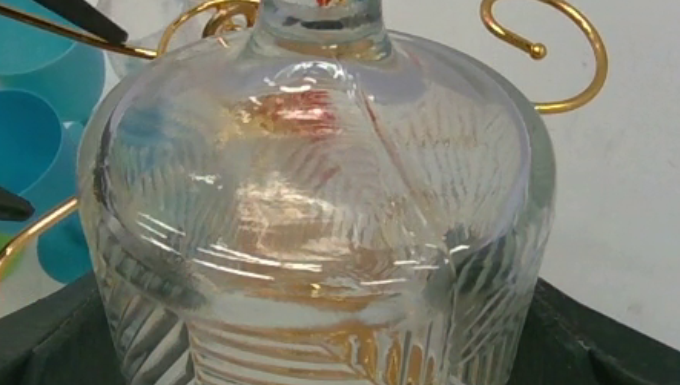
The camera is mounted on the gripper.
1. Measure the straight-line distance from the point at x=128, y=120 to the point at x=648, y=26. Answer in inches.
25.8 inches
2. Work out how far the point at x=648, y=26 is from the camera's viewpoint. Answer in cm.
64.3 centimetres
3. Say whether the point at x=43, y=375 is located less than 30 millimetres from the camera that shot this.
no
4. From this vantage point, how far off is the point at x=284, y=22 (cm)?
9.3 centimetres
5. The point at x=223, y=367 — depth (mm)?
92 millimetres
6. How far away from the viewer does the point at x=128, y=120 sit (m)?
0.098 metres
